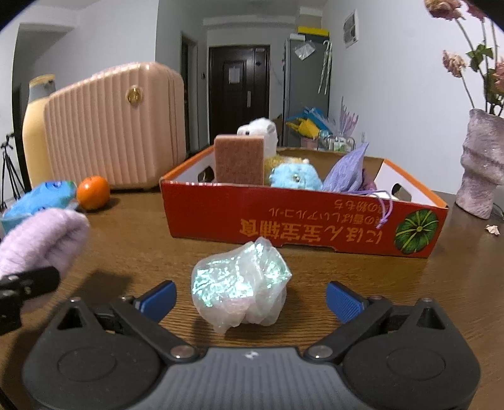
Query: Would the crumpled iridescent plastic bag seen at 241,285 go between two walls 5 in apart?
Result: yep
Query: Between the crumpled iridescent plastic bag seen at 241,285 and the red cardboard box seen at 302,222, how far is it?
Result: 0.118 m or so.
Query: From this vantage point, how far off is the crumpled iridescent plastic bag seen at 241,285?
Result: Its depth is about 0.136 m.
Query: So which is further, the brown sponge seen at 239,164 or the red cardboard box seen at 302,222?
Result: My answer is the brown sponge.
